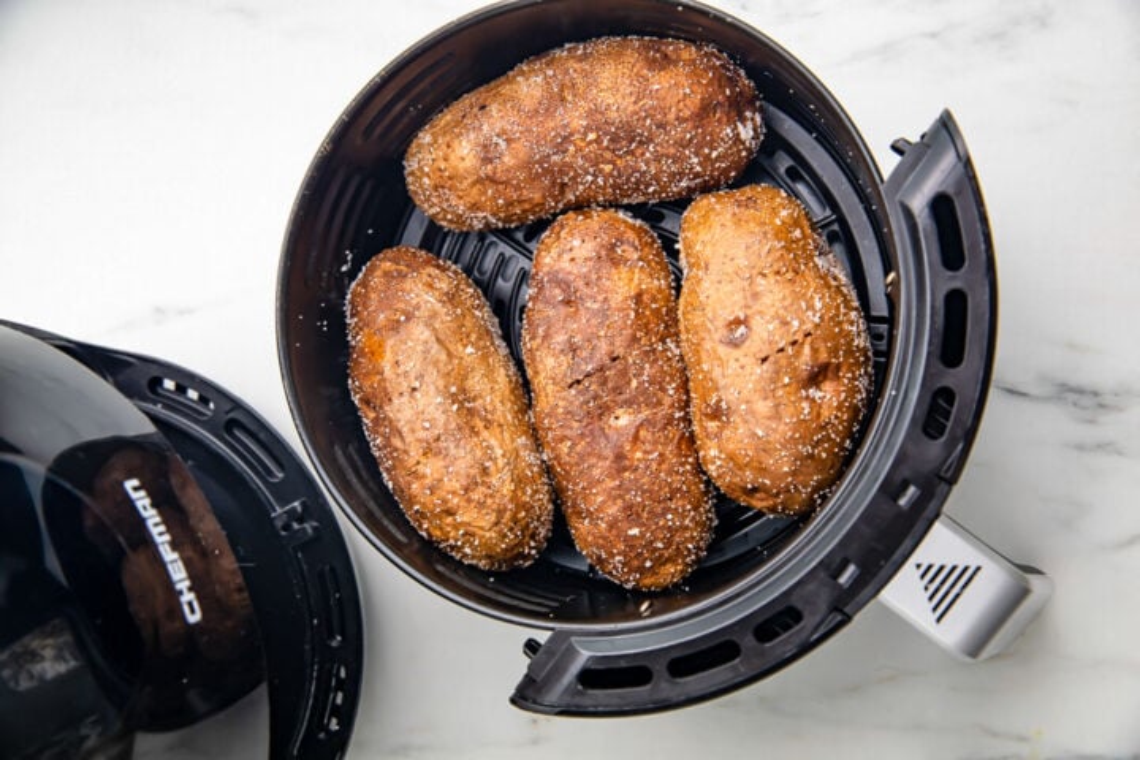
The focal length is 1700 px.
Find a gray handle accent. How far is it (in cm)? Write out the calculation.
Position in the image: (966, 592)
Edge pixels: (898, 572), (1036, 615)
Apparent size = √((1036 − 898)² + (615 − 572)²) = 145 px
Real size ≈ 5.0 cm
Depth = focal length × real size / apparent size = 1700 × 5.0 / 145 = 58.6 cm
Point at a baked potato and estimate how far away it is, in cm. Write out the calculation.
Position in the image: (615, 398)
Edge pixels: (580, 211), (649, 588)
Apparent size = √((649 − 580)² + (588 − 211)²) = 383 px
Real size ≈ 13.8 cm
Depth = focal length × real size / apparent size = 1700 × 13.8 / 383 = 61.3 cm
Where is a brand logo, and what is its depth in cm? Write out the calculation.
Position in the image: (165, 550)
Edge pixels: (132, 478), (198, 621)
Apparent size = √((198 − 132)² + (621 − 478)²) = 157 px
Real size ≈ 4.8 cm
Depth = focal length × real size / apparent size = 1700 × 4.8 / 157 = 52.0 cm
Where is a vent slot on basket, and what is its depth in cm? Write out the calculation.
Position in the image: (953, 328)
Edge pixels: (952, 368), (955, 288)
Apparent size = √((955 − 952)² + (368 − 288)²) = 80 px
Real size ≈ 2.5 cm
Depth = focal length × real size / apparent size = 1700 × 2.5 / 80 = 53.1 cm
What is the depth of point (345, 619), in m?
0.645
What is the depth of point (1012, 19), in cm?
65.3
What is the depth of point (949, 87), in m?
0.653
